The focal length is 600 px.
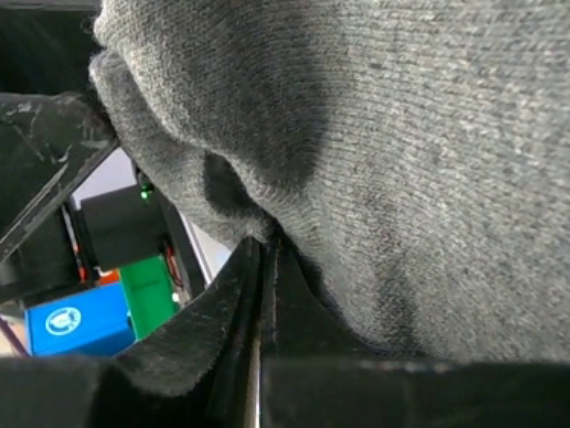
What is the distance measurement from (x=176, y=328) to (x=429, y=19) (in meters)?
0.056

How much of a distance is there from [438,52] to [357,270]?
0.048 metres

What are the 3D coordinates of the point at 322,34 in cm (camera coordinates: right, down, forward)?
(0.5, -2.6, 8.6)

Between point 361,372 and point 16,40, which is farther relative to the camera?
point 16,40

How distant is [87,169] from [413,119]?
0.282ft

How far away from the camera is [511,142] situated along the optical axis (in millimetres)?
58

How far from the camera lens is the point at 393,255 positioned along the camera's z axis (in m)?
0.091

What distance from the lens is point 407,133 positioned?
75 millimetres

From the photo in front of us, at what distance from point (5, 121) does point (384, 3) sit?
0.094 meters

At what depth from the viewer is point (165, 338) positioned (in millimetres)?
85

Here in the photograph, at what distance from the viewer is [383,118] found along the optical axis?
79mm

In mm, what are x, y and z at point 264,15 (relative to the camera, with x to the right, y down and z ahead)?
(-3, -31, 91)

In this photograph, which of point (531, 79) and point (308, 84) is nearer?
point (531, 79)

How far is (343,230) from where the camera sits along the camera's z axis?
103 millimetres

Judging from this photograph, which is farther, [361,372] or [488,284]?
[488,284]

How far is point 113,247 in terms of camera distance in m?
0.469

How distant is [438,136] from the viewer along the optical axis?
0.069 meters

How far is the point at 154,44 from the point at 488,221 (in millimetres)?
58

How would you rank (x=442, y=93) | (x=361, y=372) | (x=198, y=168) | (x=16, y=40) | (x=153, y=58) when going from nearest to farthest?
(x=361, y=372)
(x=442, y=93)
(x=153, y=58)
(x=198, y=168)
(x=16, y=40)

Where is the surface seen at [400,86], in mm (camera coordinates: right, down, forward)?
(14, -16, 73)

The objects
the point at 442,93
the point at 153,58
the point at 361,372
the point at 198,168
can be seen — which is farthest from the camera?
the point at 198,168

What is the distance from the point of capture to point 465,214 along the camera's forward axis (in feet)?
0.227
